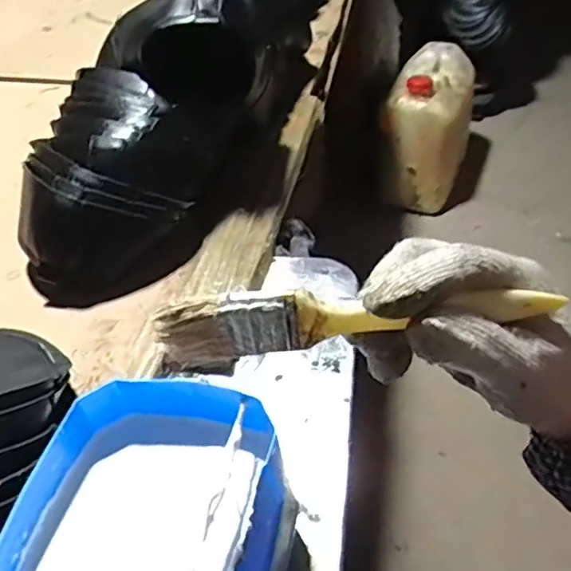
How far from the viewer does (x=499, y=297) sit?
26.3 cm

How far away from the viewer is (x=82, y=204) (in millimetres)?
567

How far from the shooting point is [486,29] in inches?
76.46

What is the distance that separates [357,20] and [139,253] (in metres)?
1.340

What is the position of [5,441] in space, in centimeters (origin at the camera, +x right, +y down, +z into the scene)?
(-19.2, 10.7, 40.8)

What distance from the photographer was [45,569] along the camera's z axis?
357mm

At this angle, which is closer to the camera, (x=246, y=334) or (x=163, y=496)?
(x=246, y=334)

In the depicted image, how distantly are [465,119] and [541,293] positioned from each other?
1466 millimetres

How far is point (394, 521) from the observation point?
47.77 inches

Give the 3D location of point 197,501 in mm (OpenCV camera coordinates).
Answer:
(-51, 126, 349)

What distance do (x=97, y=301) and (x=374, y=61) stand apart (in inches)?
51.10

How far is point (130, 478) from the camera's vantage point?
1.280ft

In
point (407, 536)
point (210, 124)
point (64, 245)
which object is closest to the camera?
point (64, 245)

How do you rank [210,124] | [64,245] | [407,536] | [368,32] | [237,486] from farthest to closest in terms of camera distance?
1. [368,32]
2. [407,536]
3. [210,124]
4. [64,245]
5. [237,486]

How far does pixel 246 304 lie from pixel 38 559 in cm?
22.8

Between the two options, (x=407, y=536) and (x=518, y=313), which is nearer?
(x=518, y=313)

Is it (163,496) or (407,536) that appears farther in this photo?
(407,536)

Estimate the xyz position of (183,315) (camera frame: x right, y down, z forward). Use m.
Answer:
(-0.045, 0.013, 0.260)

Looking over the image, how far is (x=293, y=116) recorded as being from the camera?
0.828 m

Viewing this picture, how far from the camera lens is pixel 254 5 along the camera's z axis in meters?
0.772

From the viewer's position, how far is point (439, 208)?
5.854 ft

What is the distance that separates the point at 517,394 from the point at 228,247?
419 mm

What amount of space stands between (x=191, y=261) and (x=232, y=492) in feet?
1.100
